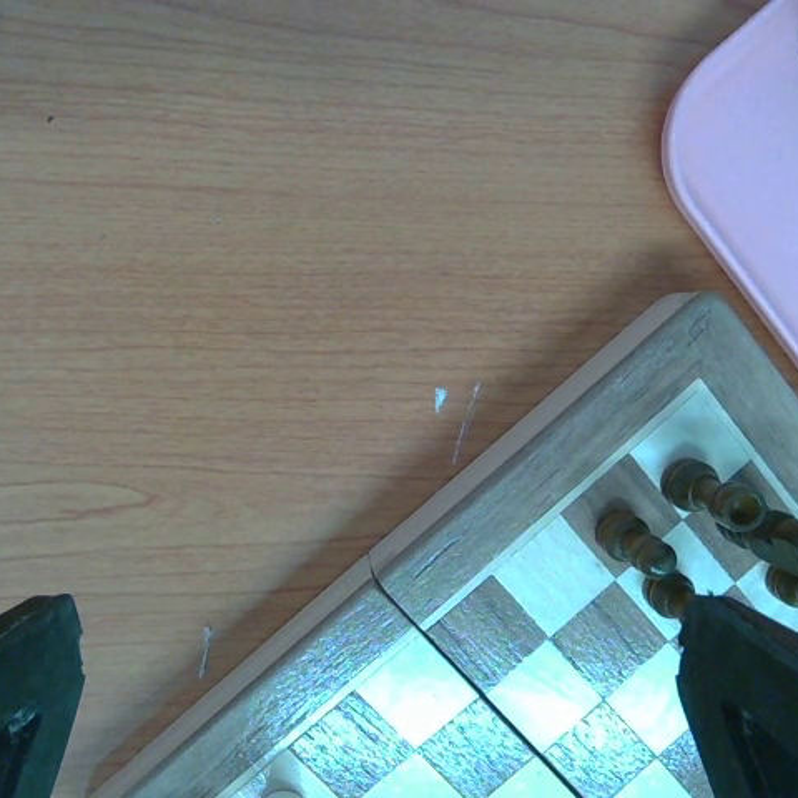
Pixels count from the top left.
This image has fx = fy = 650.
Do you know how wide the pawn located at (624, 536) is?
0.013 m
